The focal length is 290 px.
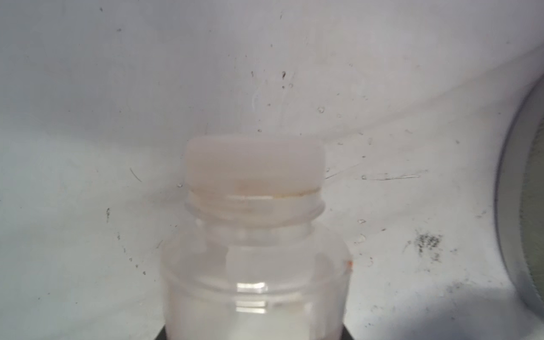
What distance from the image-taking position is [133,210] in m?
0.162

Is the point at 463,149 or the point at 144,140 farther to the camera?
the point at 463,149

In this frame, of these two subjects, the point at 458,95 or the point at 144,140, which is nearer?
the point at 144,140

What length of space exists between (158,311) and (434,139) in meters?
0.200

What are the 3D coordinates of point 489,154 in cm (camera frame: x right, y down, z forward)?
(14.3, -1.0, 19.9)

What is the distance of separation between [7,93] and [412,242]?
0.834ft

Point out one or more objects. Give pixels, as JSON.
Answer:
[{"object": "white cap", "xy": [255, 166]}]

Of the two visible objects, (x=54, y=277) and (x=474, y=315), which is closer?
(x=54, y=277)

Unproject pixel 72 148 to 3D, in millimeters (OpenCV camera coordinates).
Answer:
(-112, -11, 154)

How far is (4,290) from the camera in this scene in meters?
0.152

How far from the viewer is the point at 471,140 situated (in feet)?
0.644

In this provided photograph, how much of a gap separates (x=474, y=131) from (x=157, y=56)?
0.669ft

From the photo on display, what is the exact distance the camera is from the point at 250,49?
167 millimetres

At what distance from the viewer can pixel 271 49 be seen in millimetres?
169

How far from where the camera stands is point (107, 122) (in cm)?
15.6

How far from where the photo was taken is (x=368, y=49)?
18.0 cm

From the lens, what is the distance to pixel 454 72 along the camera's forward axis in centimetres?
19.1

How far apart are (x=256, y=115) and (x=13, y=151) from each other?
0.136 meters
